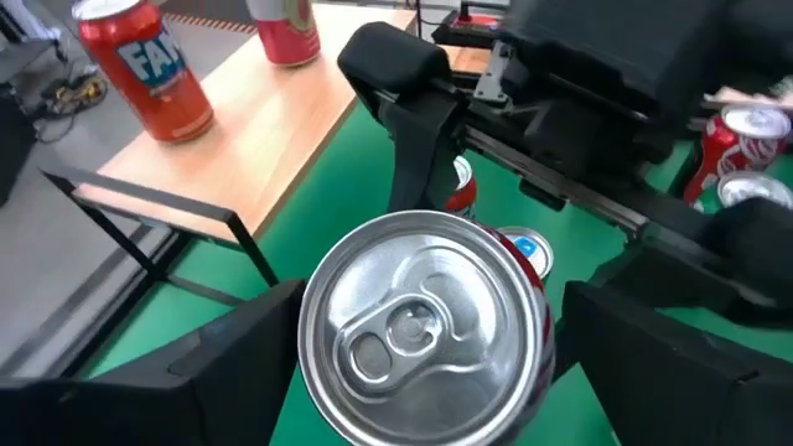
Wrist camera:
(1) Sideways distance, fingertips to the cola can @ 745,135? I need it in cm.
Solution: right: 31.2 centimeters
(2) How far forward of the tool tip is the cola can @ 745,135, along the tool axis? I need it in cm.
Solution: 28.4 centimeters
